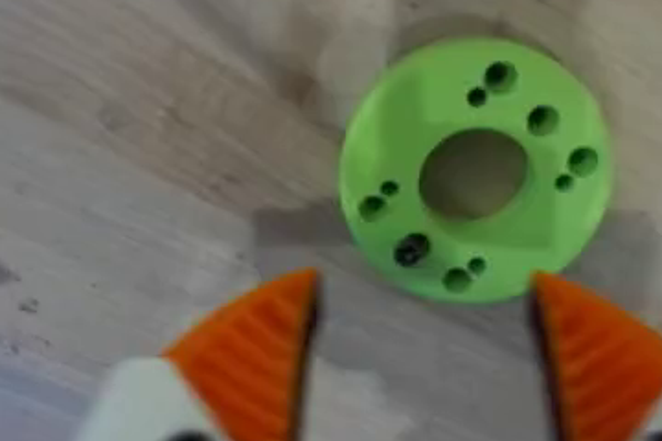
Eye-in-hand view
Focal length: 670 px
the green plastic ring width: 0.088 meters.
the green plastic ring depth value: 0.207 meters.
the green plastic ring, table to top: 0.021 meters.
